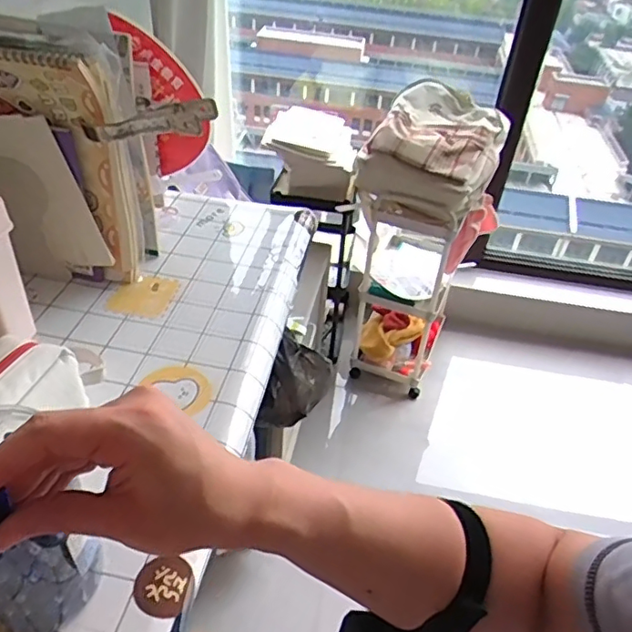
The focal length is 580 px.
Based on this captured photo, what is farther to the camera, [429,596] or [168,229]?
[168,229]

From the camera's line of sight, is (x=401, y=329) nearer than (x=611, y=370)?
Yes

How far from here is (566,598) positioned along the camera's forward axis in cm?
38.9

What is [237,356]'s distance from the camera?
26.65 inches

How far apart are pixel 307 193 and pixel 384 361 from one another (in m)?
0.564

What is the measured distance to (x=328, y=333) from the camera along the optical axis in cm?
170.4

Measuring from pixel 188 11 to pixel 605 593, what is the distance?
1511 millimetres

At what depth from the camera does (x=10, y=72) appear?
1.898ft

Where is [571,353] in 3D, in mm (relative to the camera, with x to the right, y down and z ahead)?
(898, 133, 2032)

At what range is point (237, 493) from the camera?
0.319 m

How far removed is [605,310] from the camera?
1952mm

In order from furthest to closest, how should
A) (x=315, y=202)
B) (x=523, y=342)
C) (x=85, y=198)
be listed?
(x=523, y=342) > (x=315, y=202) > (x=85, y=198)

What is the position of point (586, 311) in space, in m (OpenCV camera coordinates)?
(0.919, -0.014, 1.960)

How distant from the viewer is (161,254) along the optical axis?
0.819 m

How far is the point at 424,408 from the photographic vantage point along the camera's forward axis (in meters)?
1.756

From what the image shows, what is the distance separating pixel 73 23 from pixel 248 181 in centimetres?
107.2

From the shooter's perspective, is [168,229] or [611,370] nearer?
[168,229]

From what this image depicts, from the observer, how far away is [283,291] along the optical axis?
786 millimetres

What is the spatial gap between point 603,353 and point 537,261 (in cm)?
38.7

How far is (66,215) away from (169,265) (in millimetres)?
157

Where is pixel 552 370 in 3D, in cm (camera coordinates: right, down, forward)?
(88.4, 20.3, 216.2)

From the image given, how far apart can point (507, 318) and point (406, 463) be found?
0.605 metres

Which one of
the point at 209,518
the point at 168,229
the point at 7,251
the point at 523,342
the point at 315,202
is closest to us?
the point at 209,518
